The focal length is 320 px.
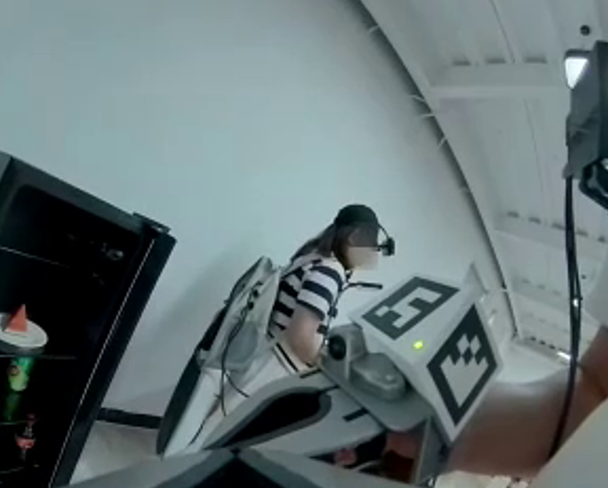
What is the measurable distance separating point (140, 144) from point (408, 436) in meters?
1.335

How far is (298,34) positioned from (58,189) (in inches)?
59.49

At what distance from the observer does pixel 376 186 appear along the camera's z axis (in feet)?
6.917

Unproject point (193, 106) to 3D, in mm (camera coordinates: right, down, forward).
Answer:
(-449, -600, 1280)

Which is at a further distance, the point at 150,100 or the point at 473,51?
the point at 473,51

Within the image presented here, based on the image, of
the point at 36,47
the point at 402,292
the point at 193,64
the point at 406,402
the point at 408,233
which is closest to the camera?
the point at 406,402

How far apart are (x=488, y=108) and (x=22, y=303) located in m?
2.862

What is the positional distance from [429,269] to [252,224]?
185.4 cm

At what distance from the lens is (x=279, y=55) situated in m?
1.496

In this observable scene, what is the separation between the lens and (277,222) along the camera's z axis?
167.2 cm

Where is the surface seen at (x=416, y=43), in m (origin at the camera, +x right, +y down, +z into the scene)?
(0.742, -1.272, 1.919)

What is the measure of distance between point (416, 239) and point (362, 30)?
1524 mm

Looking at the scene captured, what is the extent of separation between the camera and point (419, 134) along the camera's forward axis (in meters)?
2.297

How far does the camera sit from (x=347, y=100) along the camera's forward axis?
1.815 meters

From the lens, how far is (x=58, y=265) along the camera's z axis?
2.235 ft

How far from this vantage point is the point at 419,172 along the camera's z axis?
2379mm

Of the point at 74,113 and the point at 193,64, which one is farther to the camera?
the point at 193,64

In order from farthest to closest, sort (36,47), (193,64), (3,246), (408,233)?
1. (408,233)
2. (193,64)
3. (36,47)
4. (3,246)

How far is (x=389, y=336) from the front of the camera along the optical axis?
0.594 ft

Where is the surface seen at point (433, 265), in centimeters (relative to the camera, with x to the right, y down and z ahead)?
(115.6, 16.6, 282.8)

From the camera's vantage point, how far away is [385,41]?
1931 mm

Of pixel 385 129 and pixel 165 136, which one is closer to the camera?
pixel 165 136

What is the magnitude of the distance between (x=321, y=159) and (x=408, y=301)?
165.2cm
